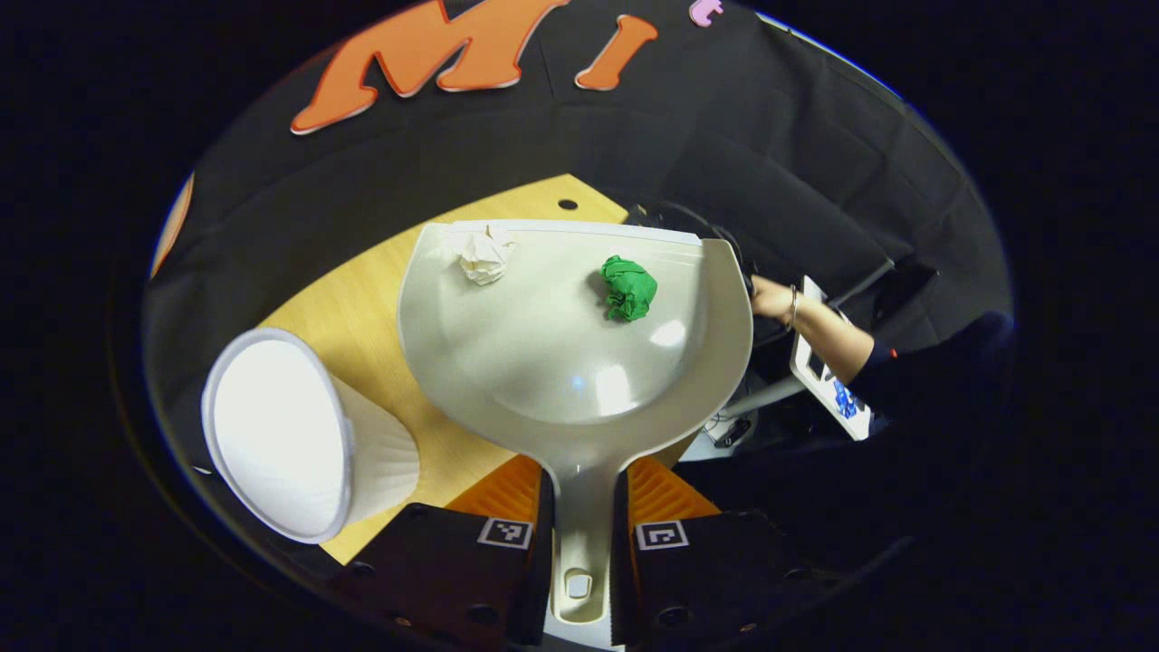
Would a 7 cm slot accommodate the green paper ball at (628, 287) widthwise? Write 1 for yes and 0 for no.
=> 1
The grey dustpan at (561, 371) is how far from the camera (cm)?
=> Approx. 16.6 cm
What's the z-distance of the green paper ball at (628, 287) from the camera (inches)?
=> Approx. 6.5 in
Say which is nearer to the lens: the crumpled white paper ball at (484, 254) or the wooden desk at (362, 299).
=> The crumpled white paper ball
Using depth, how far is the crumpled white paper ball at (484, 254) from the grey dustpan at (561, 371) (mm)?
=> Approx. 91 mm
